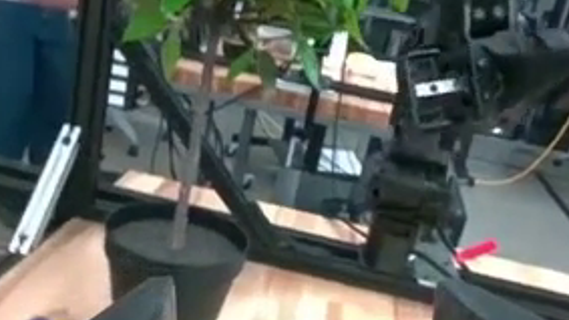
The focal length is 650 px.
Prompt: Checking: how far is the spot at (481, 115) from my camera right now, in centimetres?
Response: Looks like 49 cm.

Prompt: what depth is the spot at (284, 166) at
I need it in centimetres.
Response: The camera is 324 cm from the spot at (284, 166).

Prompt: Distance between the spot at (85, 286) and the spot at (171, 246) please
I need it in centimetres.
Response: Just about 13 cm.

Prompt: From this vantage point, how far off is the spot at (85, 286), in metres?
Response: The spot at (85, 286) sits about 0.61 m away.

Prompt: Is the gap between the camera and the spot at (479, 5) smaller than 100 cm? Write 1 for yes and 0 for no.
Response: 1

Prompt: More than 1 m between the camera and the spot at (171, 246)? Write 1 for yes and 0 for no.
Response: 0

